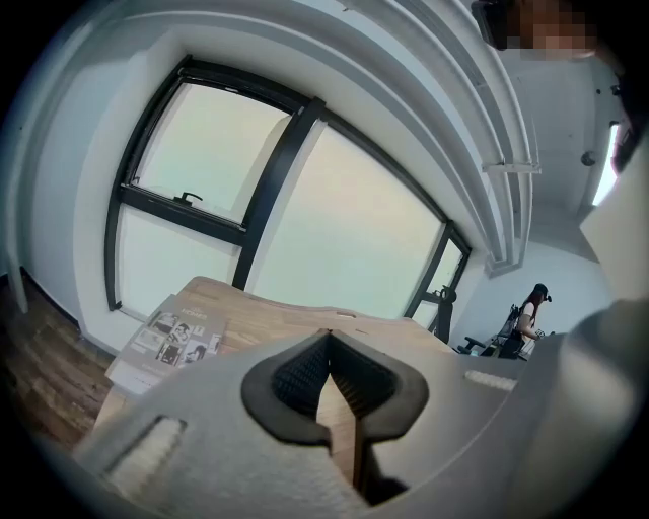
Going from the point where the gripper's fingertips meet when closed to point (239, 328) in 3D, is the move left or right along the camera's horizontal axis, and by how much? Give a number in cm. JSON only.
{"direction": "left", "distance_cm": 24.5}

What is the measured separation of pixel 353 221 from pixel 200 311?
96.8 centimetres

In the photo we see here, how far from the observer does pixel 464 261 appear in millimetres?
1809

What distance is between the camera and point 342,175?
919 mm

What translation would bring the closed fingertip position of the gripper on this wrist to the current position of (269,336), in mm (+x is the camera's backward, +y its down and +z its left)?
(-285, 170, 171)

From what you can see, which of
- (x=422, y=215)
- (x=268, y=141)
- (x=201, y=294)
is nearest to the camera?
(x=201, y=294)

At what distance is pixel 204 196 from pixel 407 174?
1376mm

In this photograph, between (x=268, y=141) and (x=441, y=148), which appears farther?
(x=441, y=148)

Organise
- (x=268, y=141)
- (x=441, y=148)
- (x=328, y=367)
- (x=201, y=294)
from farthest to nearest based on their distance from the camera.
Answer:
(x=441, y=148) → (x=268, y=141) → (x=201, y=294) → (x=328, y=367)

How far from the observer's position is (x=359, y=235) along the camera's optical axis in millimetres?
1090

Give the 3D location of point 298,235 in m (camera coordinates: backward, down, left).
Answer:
(-0.929, -0.137, 0.171)

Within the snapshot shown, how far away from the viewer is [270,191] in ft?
2.314

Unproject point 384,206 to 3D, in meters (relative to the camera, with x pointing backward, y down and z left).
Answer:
(-1.101, -0.397, -0.448)

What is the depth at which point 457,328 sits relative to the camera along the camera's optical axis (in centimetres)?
165.8

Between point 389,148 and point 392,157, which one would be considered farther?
point 392,157

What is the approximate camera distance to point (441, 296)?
4.198 ft

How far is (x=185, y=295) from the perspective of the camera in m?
0.356

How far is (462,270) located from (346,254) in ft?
6.622

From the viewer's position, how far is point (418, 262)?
56.99 inches

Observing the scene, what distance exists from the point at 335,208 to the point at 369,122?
0.569 meters

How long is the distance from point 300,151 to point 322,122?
0.251m

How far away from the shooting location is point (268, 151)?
0.713 metres

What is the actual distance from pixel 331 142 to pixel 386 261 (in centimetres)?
99.9

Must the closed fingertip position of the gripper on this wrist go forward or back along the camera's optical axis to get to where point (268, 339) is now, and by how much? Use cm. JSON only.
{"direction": "forward", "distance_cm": 27.2}

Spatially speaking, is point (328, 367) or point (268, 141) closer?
point (328, 367)

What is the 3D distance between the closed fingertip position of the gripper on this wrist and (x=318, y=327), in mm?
474

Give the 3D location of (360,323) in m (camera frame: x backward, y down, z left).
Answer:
(-0.702, 0.322, -0.166)
